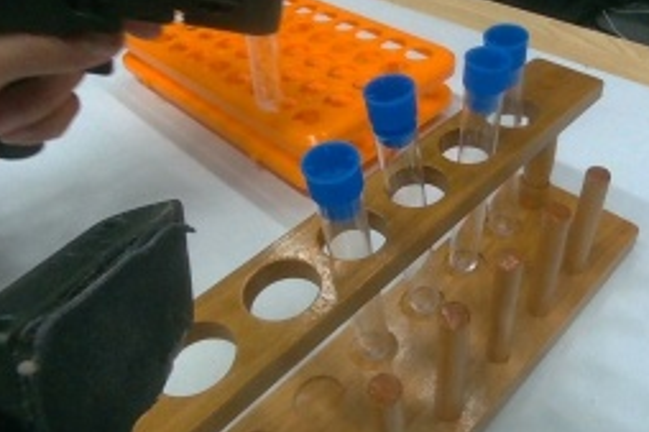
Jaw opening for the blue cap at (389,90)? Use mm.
I'd estimate 14 millimetres.
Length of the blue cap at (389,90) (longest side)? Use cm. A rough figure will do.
My estimate is 2 centimetres.
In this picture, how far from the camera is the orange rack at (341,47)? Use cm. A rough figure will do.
Maybe 36 centimetres.
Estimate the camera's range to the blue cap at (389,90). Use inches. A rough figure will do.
About 7 inches.
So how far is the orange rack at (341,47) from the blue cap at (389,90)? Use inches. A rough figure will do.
Straight line: 8 inches.
